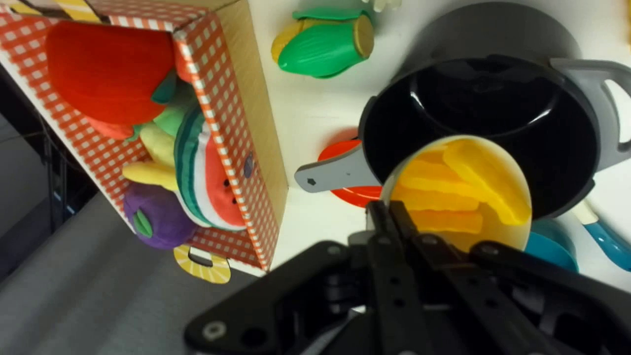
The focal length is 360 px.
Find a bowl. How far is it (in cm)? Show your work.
Position in the image: (506, 231)
Edge pixels: (401, 163), (531, 219)
Size in the image = sqrt((531 - 401)**2 + (219 - 163)**2) = 142 px
Actual size ~ 6.9 cm
Depth = focal length * actual size / size in the image = 360 * 6.9 / 142 = 17.5 cm
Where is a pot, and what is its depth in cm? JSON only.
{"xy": [487, 98], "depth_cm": 24.6}
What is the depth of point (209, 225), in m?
0.322
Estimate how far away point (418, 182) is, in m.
0.183
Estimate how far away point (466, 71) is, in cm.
23.9
